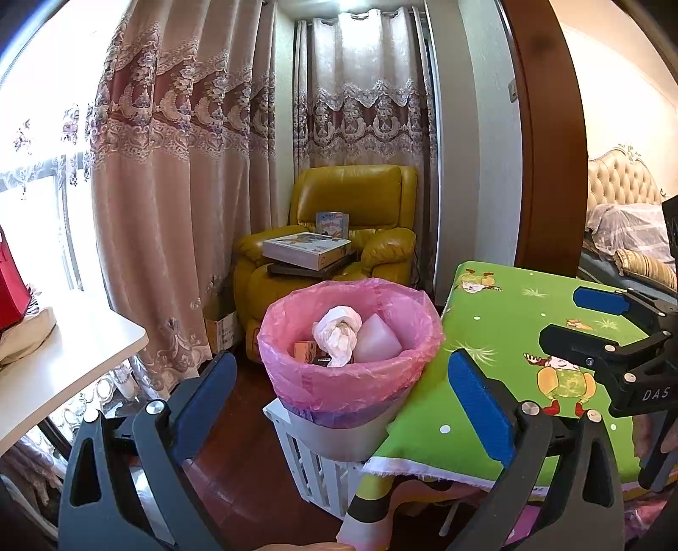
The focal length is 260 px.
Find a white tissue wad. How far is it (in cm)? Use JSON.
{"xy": [335, 332], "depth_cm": 37.5}
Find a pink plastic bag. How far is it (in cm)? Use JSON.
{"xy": [354, 387], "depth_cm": 24.5}
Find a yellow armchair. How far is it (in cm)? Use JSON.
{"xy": [377, 196], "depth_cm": 152.7}
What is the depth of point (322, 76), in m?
1.587
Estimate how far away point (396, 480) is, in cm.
21.5
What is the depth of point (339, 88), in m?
1.606
